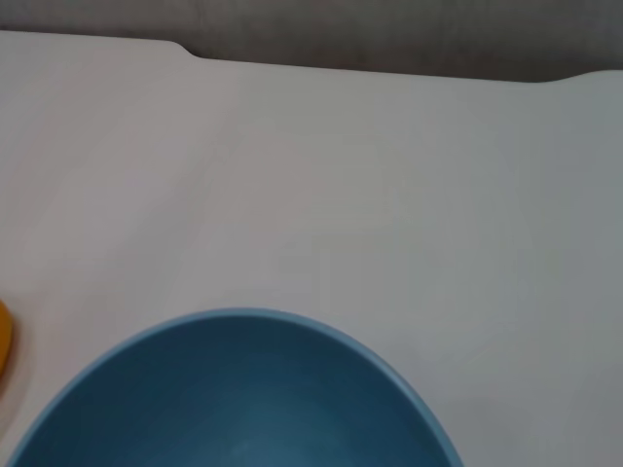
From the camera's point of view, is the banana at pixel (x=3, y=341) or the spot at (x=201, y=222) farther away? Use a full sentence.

Between the spot at (x=201, y=222) and the banana at pixel (x=3, y=341), the more distant from the lens is the spot at (x=201, y=222).

